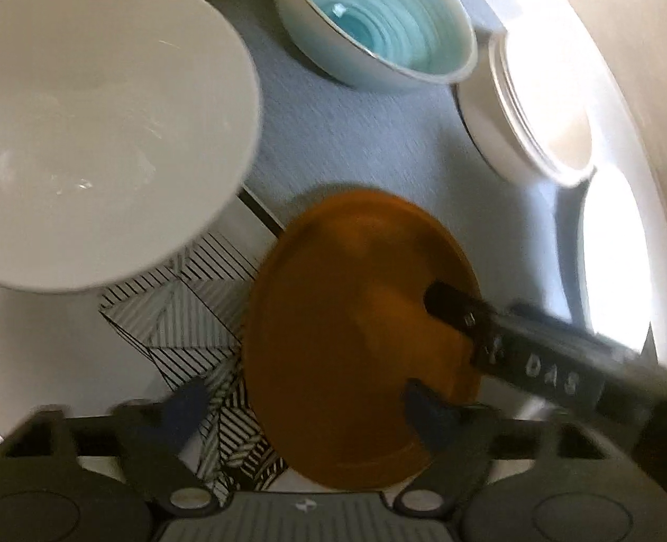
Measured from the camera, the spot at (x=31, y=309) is 124 millimetres away.
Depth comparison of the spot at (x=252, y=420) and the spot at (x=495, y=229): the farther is the spot at (x=495, y=229).
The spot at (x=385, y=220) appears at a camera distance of 201 millimetres.
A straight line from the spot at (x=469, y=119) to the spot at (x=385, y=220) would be 110 millimetres long.
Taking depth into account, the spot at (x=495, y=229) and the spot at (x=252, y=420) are 191 millimetres apart.
